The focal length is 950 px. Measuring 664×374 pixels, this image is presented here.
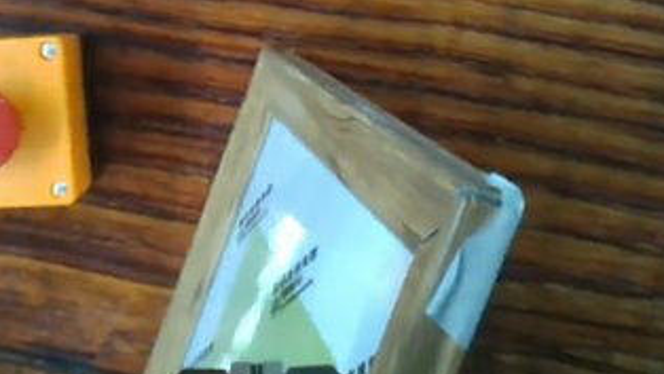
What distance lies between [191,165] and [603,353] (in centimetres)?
21.1

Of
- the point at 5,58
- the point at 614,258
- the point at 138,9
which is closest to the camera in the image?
the point at 5,58

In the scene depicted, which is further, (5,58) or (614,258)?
(614,258)

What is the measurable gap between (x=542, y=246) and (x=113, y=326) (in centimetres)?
20.4

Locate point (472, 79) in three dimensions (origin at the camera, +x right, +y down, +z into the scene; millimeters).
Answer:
(64, -49, 436)

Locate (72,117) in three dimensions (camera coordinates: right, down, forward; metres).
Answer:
(-0.107, -0.029, 0.389)

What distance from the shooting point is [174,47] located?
1.403ft

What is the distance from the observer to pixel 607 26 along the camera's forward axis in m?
0.43

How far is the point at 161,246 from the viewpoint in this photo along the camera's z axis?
0.44m

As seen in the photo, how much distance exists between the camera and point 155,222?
442 mm

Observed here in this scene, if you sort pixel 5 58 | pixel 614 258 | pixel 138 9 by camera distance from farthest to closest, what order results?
pixel 614 258 → pixel 138 9 → pixel 5 58

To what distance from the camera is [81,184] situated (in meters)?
0.40

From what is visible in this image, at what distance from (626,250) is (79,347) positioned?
0.26 metres

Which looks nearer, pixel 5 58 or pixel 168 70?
pixel 5 58

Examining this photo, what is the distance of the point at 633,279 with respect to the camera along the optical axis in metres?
0.46

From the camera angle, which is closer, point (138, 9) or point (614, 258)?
point (138, 9)

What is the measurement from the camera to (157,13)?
42.4 centimetres

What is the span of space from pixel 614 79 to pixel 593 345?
12.4 centimetres

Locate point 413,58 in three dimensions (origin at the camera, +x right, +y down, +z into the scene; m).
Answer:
(0.037, -0.059, 0.433)

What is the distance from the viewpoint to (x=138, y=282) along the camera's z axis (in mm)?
447

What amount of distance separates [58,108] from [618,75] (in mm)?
248

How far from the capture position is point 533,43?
1.425 feet

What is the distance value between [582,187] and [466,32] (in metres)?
0.09
